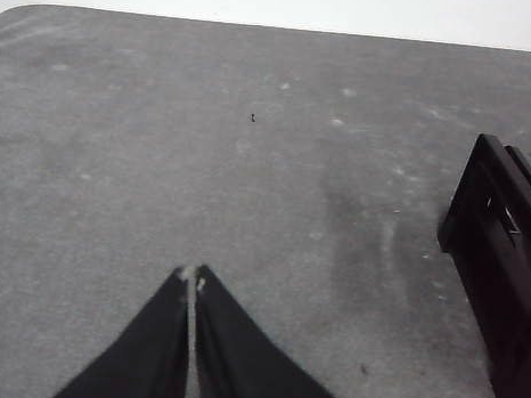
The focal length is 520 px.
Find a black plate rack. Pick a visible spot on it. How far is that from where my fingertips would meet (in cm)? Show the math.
Where the fingertips would meet: pixel (195, 283), depth ≈ 12.3 cm
Black plate rack: pixel (503, 262), depth ≈ 26.0 cm
Forward = object depth - fingertip depth = 26.0 - 12.3 = 13.7 cm
Right of the fingertips ≈ 15.5 cm
Down from the fingertips ≈ 2.2 cm
Distance = sqrt(forward^2 + right^2 + down^2) = sqrt(13.7^2 + 15.5^2 + 2.2^2) = 20.8 cm
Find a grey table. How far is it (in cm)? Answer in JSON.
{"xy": [105, 147], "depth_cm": 41.8}
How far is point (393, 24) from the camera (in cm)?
68.7
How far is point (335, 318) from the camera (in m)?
0.277
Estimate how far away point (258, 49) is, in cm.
64.2
